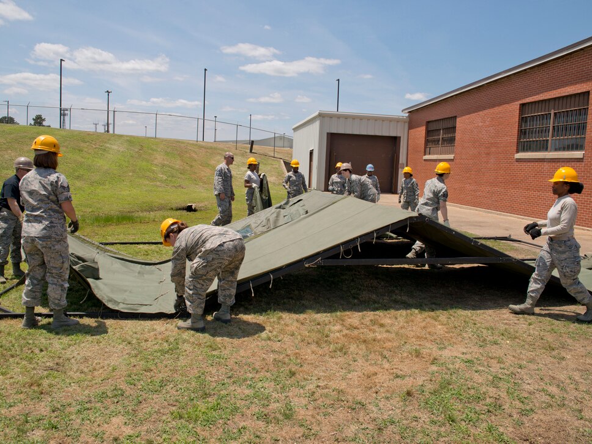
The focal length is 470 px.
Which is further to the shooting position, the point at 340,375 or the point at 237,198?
the point at 237,198

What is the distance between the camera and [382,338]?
4.22m

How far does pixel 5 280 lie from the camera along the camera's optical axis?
5.90 metres

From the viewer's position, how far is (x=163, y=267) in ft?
20.2

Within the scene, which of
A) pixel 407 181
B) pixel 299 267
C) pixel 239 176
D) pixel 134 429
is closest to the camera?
pixel 134 429

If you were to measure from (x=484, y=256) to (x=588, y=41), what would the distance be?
9488 mm

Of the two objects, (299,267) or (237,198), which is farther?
(237,198)

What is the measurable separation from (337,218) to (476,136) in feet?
41.4

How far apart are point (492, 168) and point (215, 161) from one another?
20.1m

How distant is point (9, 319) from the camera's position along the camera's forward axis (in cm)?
449

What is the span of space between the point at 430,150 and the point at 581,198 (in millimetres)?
9188

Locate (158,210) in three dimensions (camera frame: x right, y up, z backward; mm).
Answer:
(-4580, 387, -15688)

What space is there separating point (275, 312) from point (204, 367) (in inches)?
55.9

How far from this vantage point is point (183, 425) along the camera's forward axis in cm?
277

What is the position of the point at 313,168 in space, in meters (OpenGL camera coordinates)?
(0.86, 2.67, -23.47)

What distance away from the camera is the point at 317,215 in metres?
6.62

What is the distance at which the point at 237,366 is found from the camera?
3.58m

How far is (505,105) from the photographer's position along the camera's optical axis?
15.2 metres

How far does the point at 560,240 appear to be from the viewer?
4.64 m

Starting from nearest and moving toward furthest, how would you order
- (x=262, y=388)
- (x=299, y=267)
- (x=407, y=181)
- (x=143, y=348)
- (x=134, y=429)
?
1. (x=134, y=429)
2. (x=262, y=388)
3. (x=143, y=348)
4. (x=299, y=267)
5. (x=407, y=181)

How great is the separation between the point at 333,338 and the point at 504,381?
4.72ft

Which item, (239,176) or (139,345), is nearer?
(139,345)

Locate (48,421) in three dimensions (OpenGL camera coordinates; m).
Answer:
(-1.46, -1.17, -2.79)
